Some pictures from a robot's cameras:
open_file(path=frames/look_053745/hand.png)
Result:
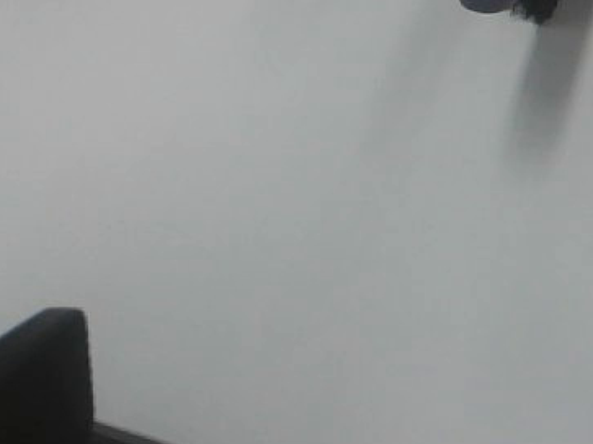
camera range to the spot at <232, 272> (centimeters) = 40.1
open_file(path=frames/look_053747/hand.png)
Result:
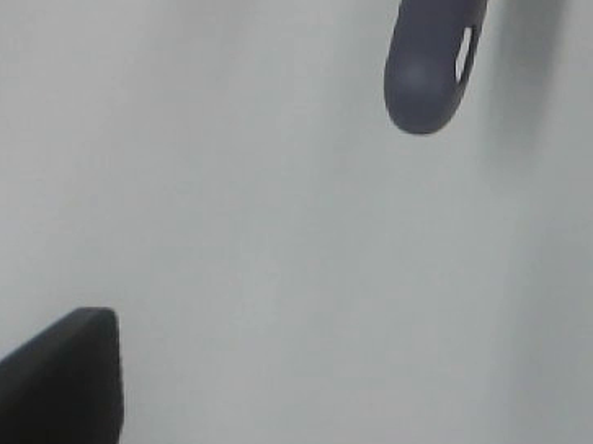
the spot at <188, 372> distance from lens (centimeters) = 39.6
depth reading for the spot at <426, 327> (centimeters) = 37.8
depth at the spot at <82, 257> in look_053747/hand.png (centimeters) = 41.4
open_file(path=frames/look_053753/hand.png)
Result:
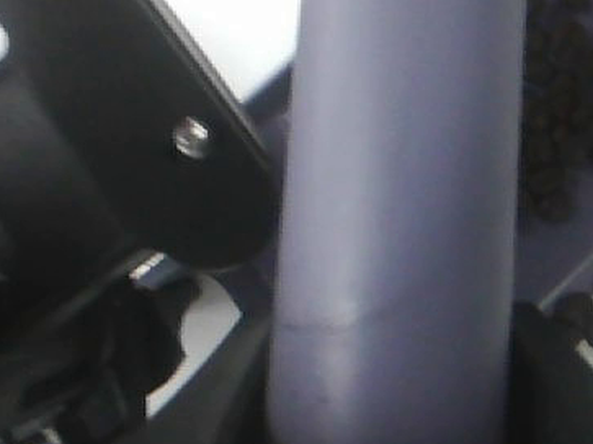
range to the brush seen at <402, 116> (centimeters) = 9.2
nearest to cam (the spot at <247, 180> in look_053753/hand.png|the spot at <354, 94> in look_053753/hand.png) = spot at <354, 94> in look_053753/hand.png
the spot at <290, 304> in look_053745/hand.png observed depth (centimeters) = 39.0
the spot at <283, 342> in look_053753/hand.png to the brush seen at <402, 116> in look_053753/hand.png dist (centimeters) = 3.0
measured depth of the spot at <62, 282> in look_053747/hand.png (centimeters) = 41.4
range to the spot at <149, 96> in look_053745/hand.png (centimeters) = 46.7
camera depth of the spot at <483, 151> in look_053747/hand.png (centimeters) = 38.4
